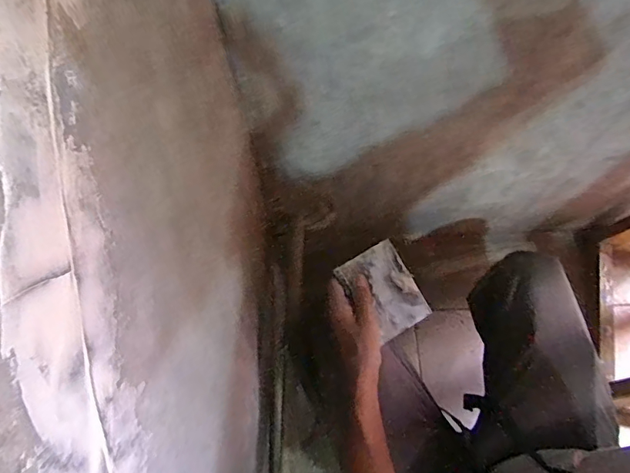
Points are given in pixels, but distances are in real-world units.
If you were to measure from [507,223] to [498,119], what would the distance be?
379mm

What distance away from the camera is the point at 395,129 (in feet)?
2.030

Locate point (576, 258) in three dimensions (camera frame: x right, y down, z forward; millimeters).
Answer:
(553, 46, 910)

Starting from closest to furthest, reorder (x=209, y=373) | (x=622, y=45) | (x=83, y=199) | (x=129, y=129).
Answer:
(x=83, y=199)
(x=129, y=129)
(x=209, y=373)
(x=622, y=45)

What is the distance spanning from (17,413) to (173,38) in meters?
0.268

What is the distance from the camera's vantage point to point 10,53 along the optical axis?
0.140 meters

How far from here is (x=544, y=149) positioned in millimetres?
670

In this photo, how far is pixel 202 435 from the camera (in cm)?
34.2

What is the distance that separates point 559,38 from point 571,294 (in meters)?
0.385

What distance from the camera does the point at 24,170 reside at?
144 millimetres

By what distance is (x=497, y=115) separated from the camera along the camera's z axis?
59.5cm

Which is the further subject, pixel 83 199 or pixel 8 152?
pixel 83 199

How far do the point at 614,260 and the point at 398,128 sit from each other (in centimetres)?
64.4

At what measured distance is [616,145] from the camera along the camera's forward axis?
0.666 metres

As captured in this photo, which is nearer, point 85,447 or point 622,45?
point 85,447

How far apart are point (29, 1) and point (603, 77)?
60.6 cm

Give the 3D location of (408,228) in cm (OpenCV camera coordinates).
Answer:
(19.9, -1.7, 91.4)

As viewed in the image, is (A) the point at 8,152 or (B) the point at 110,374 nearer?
(A) the point at 8,152

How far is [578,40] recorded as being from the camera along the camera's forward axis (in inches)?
19.09

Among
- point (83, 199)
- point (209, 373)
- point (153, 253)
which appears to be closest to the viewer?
point (83, 199)

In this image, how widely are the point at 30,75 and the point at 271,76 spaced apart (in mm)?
376

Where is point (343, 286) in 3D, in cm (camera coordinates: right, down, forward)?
(3.8, 6.8, 58.3)

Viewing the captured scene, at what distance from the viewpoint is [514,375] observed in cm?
64.3
